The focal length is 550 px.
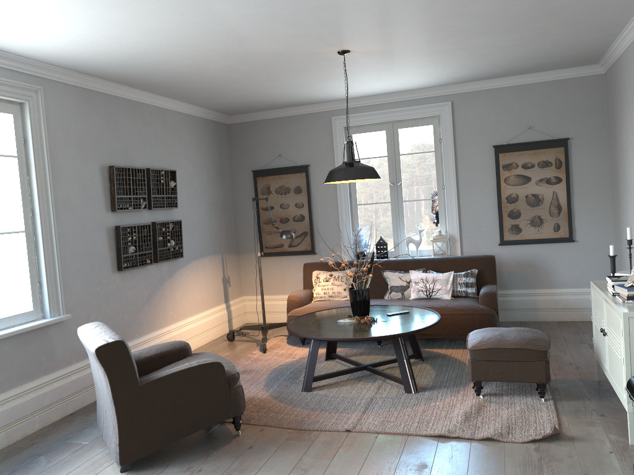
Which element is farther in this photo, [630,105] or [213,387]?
[630,105]

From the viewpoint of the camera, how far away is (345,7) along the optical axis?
352 centimetres

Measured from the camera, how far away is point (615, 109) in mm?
5450

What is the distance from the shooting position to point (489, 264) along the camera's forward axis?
5.74 metres

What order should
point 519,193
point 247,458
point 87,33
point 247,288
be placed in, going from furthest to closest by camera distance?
point 247,288, point 519,193, point 87,33, point 247,458

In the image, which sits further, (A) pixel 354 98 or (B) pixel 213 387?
(A) pixel 354 98

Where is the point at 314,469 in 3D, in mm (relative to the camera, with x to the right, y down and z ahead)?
(-16, 1328, 3098)

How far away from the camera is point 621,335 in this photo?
3.09 metres

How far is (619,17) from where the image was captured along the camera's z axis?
4.20 meters

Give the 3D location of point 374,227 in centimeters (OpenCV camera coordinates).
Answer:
(71, -7, 677)

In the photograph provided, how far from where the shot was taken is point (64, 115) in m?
4.50

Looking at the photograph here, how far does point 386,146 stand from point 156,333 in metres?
3.40

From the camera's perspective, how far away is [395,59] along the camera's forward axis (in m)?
4.94

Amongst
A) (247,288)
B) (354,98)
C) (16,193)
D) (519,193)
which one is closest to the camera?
(16,193)

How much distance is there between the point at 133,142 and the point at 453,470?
408 cm

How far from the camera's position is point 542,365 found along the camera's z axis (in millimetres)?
3749

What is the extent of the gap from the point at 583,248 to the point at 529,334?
2.52 metres

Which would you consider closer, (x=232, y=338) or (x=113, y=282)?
(x=113, y=282)

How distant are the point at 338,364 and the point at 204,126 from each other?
11.0ft

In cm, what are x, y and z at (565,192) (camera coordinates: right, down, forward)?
(271, -46, 598)

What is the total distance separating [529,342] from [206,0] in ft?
10.1

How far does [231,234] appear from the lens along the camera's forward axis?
23.5 ft

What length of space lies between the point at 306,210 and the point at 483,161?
2210 mm
